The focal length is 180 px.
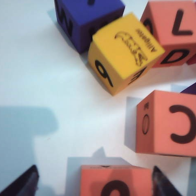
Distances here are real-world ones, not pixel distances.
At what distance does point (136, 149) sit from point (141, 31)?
111 mm

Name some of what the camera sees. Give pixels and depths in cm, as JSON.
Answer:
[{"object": "orange cube", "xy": [115, 182], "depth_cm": 12.5}]

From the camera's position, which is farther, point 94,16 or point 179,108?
point 94,16

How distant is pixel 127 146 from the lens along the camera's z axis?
0.18 meters

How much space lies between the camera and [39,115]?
0.19m

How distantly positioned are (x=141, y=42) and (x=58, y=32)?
102mm

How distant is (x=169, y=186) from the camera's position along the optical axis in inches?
3.12

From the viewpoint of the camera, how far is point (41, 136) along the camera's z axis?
0.18 meters

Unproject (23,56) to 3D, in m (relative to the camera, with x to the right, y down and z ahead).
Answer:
(-0.078, -0.044, 0.204)

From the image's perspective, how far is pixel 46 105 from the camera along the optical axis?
0.620 feet

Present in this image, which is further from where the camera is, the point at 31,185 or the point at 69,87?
the point at 69,87

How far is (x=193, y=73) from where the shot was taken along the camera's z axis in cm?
21.5

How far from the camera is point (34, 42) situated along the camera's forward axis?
210mm

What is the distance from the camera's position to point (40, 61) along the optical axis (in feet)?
0.67

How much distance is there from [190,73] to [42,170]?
0.625 feet

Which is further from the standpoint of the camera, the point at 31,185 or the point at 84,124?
the point at 84,124

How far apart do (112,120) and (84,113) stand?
0.03m

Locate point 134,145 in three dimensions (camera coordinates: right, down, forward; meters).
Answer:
(0.037, 0.048, 0.184)
